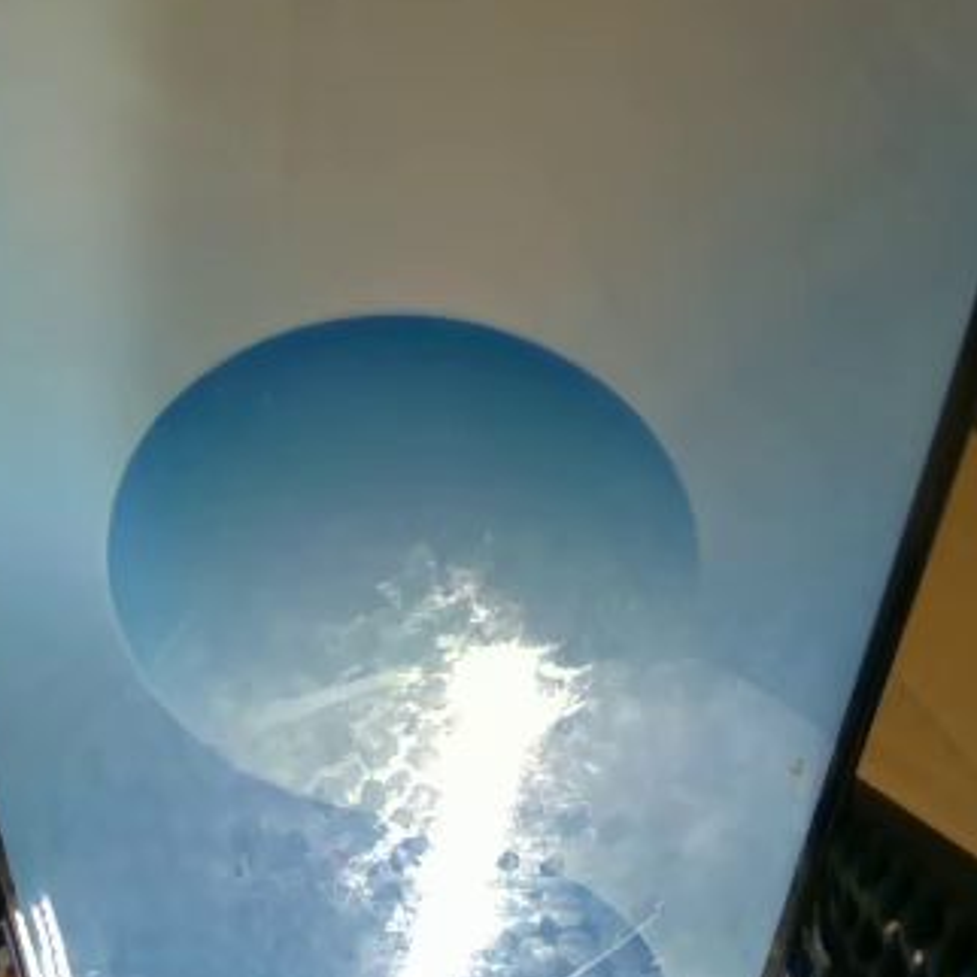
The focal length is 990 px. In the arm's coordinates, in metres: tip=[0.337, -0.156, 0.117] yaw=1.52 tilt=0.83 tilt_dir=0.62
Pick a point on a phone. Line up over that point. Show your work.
Phone: at (420, 265)
Where the gripper would land: (395, 826)
Offset right in the image ≈ 0.018 m
Offset up in the image ≈ 0.047 m
Image right, in the arm's axes = (cos(yaw), sin(yaw)) = (cos(1.52), sin(1.52)) = (0.051, 0.999)
Image up, in the arm's axes = (-sin(yaw), cos(yaw)) = (-0.999, 0.051)
Move = offset right × image right + offset up × image up = 0.018 × (0.051, 0.999) + 0.047 × (-0.999, 0.051) = (-0.046, 0.020) m
Target = tip + move = (0.337, -0.156) + (-0.046, 0.020) = (0.291, -0.136) m
Distance to move = √((-0.046)² + 0.020²) = 0.050 m
Lined up to begin with (within 0.02 m)? 0.050 ≥ 0.02, so no
